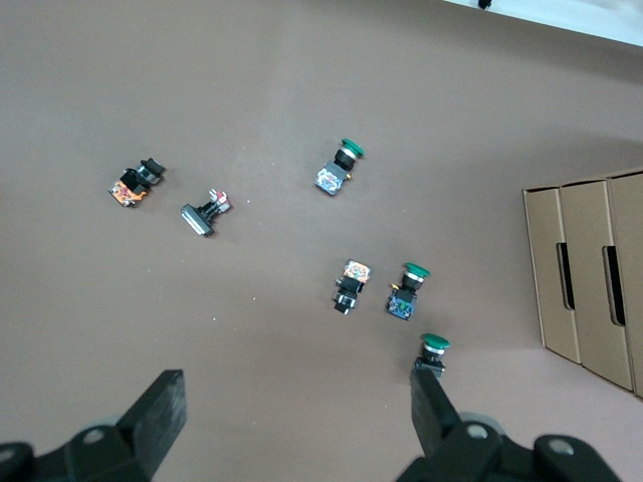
(1) Could you estimate how far point (136,78) is from the camera? Tell me briefly.
Solution: Looking through the camera, point (136,78) is about 57.1 centimeters away.
(2) If you measured straight from point (409,24) to point (556,340) with a ruler, what would you get? Use a full sentence.
Solution: The direct distance between point (409,24) and point (556,340) works out to 50.7 centimeters.
(3) Distance of point (406,243) from the lens? Tell me briefly.
Solution: Along the camera's viewing axis, point (406,243) is 58.1 centimeters out.
(4) How much distance separates the camera from point (556,340)? Tell me briefly.
Solution: Along the camera's viewing axis, point (556,340) is 55.1 centimeters out.
(5) Would point (425,141) be more than 90 centimeters from the camera in this shot? Return a boolean.
Solution: False
(6) Compute the depth of point (409,24) in camera coordinates. Use a full sentence.
Solution: In this image, the depth of point (409,24) is roughly 57.0 centimeters.
(7) camera to point (279,411) distance pls
Tell me briefly.
Solution: The distance from the camera to point (279,411) is 58.8 centimeters.
(8) Find the depth of point (254,110). Tell me briefly.
Solution: Looking through the camera, point (254,110) is about 57.3 centimeters away.
